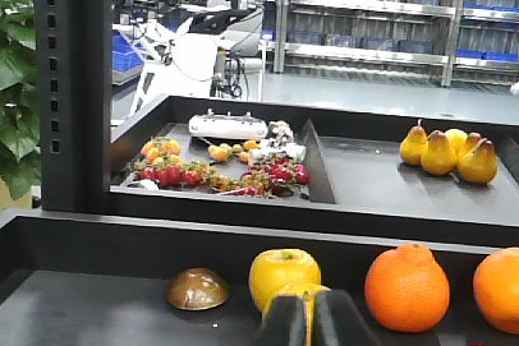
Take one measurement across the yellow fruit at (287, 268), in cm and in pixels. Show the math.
Real size ~ 8.3 cm
Edges: (250, 287), (312, 257)
Apparent size = sqrt((312 - 250)**2 + (287 - 257)**2) = 69 px
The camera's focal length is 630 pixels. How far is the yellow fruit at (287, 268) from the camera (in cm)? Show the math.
Depth = focal length * real size / apparent size = 630 * 8.3 / 69 = 75.8 cm
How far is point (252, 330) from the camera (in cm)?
73.0
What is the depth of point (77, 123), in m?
0.838
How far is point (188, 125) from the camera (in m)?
1.512
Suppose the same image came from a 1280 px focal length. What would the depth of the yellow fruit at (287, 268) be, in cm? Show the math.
Depth = focal length * real size / apparent size = 1280 * 8.3 / 69 = 154.0 cm
